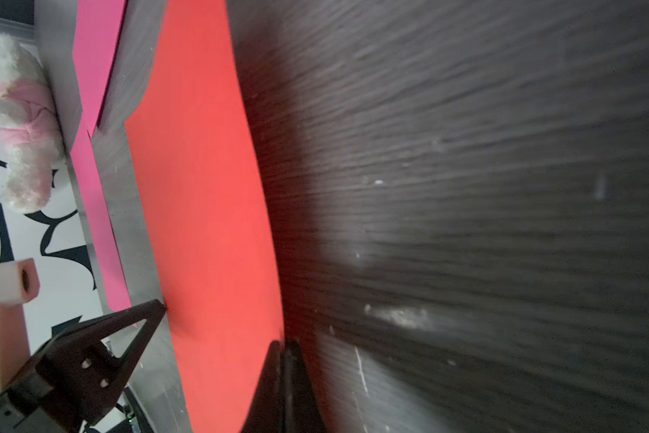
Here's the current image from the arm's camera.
Q1. Compute the displacement from the fingertips to the red sheet located at (189, 135) in the end-effector frame. (in cm)
A1. Left: 5.4cm / up: 6.1cm / forward: 7.2cm

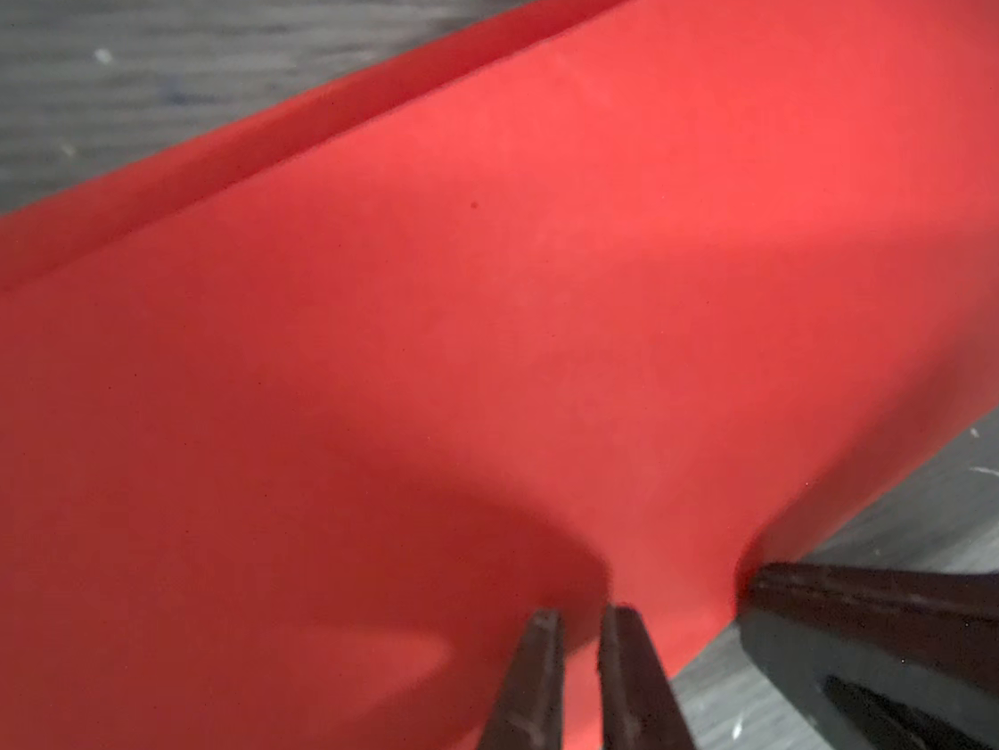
Q2. Compute the displacement from the fingertips to the red paper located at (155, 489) in the end-effector frame. (in cm)
A2. Left: 4.6cm / up: 4.1cm / back: 1.2cm

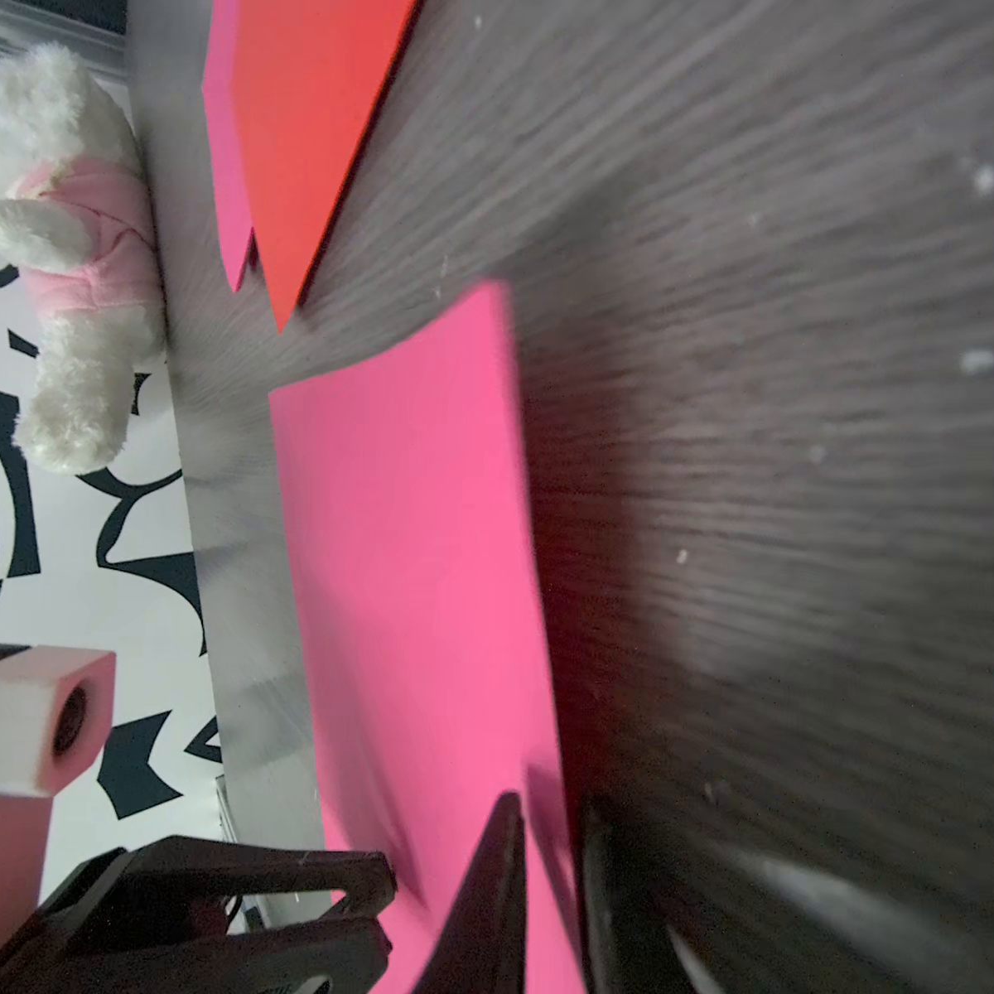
Q3. Compute the displacement from the fingertips to the pink paper located at (426, 588) in the end-effector frame. (in cm)
A3. Left: 3.3cm / up: 1.4cm / forward: 4.4cm

